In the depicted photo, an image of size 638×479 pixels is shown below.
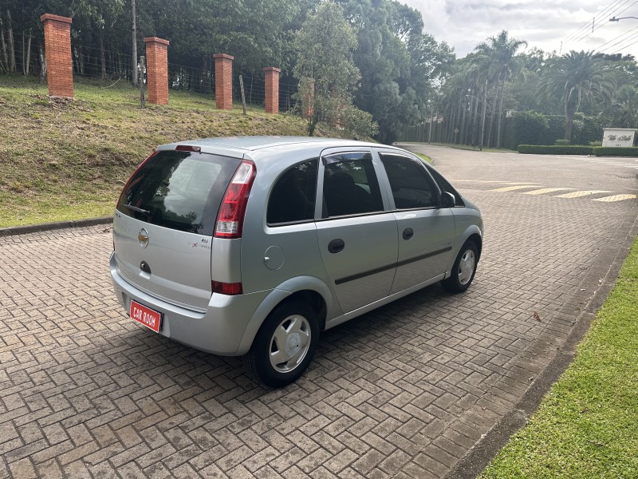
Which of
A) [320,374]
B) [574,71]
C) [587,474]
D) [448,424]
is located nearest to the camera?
[587,474]

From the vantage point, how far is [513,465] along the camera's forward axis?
274cm

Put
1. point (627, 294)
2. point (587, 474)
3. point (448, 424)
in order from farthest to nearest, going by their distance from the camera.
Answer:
1. point (627, 294)
2. point (448, 424)
3. point (587, 474)

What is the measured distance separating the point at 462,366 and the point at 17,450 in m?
3.24

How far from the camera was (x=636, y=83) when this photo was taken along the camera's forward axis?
68.9 m

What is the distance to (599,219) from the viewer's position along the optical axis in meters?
11.2

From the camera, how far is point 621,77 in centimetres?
6512

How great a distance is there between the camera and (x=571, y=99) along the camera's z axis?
54.6 metres

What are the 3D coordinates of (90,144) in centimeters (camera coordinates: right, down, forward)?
(-582, -241, 1220)

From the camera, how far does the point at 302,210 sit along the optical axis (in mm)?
3588

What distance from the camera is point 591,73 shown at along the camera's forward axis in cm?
5272

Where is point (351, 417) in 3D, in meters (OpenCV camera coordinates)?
(0.22, 1.21, 3.28)

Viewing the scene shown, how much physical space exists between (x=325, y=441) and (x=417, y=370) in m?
1.23

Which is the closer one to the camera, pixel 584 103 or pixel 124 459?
pixel 124 459

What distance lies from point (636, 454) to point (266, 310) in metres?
2.42

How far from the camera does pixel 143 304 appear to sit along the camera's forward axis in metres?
3.61

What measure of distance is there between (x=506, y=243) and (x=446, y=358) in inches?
201

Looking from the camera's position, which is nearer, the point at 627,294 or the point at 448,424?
the point at 448,424

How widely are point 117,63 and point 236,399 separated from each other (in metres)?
32.1

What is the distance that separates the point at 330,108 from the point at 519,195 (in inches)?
424

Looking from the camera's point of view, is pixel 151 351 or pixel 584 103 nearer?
pixel 151 351

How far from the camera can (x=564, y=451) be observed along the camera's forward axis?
2.85 meters

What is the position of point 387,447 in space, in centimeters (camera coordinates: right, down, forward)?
(42, 129, 297)
